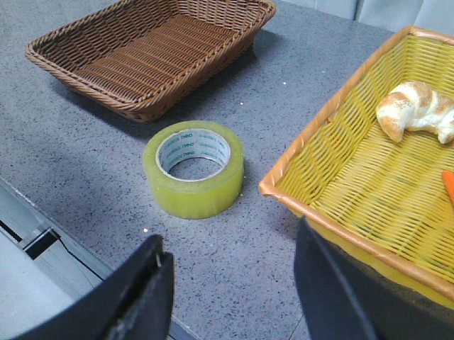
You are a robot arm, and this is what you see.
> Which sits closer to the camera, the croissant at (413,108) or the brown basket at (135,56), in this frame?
The croissant.
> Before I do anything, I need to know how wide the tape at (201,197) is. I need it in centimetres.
10.3 cm.
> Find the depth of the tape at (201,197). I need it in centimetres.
35.4 cm.
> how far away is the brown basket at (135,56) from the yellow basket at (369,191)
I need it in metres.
0.421 m.
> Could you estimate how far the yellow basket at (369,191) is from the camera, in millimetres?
387 mm.
